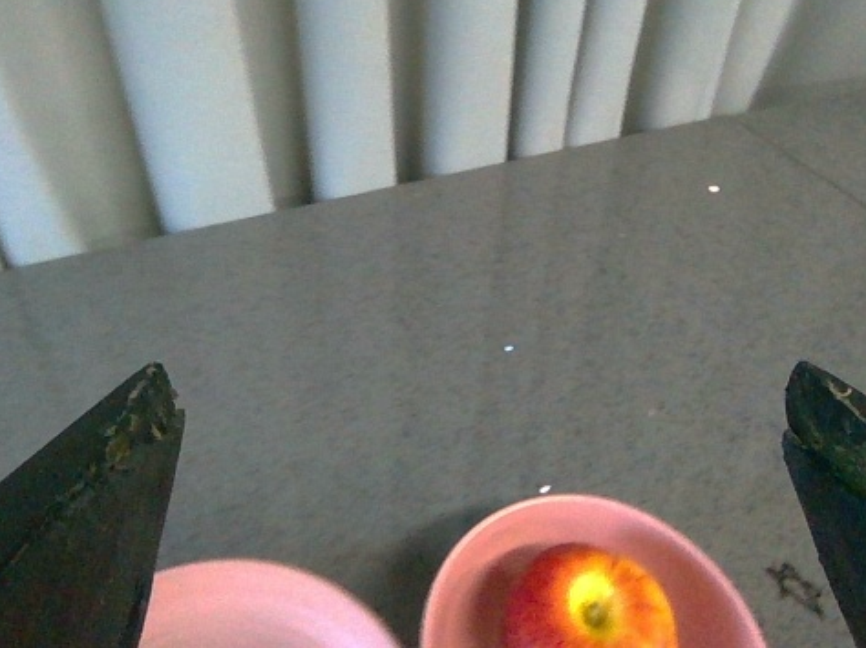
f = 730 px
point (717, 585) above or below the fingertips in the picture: Below
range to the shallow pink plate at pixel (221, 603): 331 millimeters
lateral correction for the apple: Right
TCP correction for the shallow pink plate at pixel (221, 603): 91 millimeters to the left, then 248 millimeters down
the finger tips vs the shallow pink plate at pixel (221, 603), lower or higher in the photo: Higher
